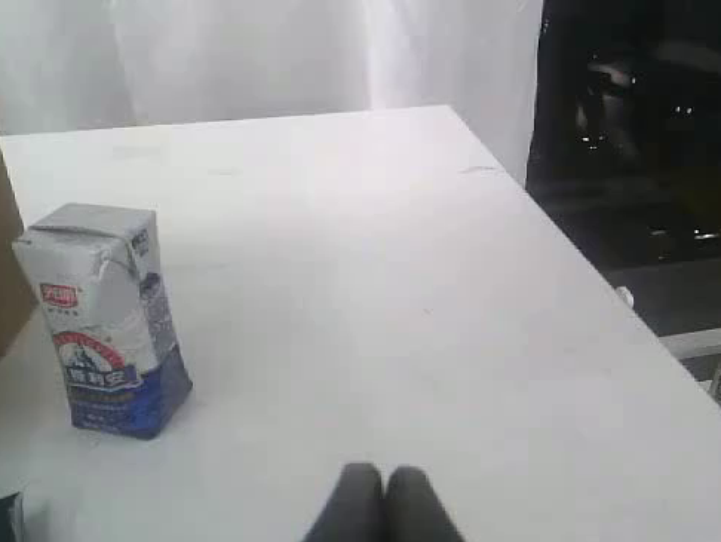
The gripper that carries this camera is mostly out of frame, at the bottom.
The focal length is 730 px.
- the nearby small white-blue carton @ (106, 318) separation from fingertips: 0.231 meters
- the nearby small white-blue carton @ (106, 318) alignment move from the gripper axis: 0.117 meters left, 0.036 meters down
